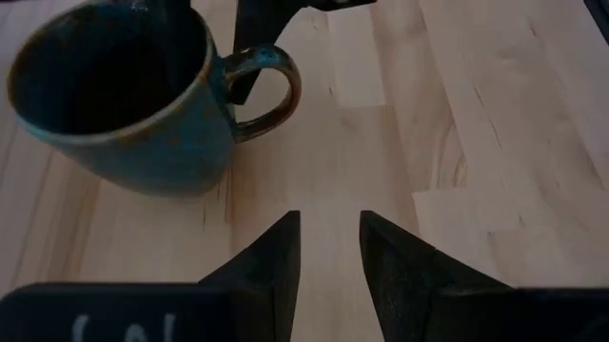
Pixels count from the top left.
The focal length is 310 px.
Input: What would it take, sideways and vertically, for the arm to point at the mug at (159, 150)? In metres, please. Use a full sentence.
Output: In its own frame, the gripper should go toward the mug at (159, 150) by 0.08 m left and 0.02 m up.
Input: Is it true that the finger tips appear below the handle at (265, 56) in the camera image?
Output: Yes.
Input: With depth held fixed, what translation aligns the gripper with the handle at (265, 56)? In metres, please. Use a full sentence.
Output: Aligning the claw with the handle at (265, 56) in the end effector's frame takes 0.03 m left and 0.06 m up.
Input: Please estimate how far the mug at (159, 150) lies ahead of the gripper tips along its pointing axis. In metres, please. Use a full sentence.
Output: The remaining forward travel before the fingers are even with the mug at (159, 150) is 0.05 m.
